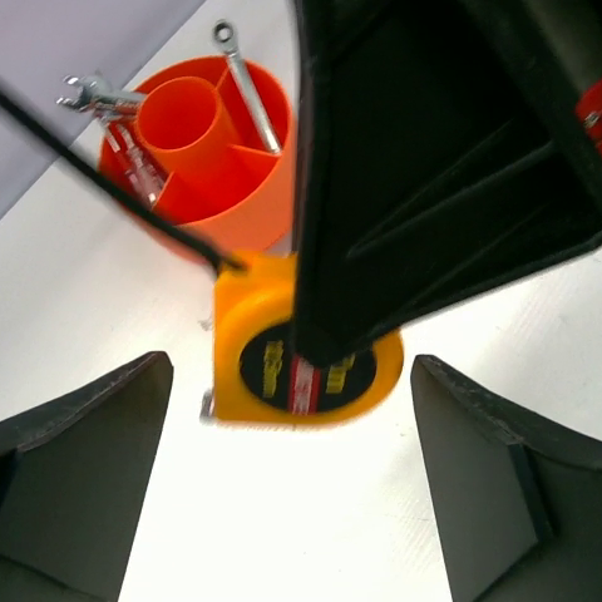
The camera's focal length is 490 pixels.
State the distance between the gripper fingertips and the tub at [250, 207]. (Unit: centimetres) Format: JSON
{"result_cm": 21.1}
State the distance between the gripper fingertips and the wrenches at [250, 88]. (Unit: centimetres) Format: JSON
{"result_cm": 28.9}
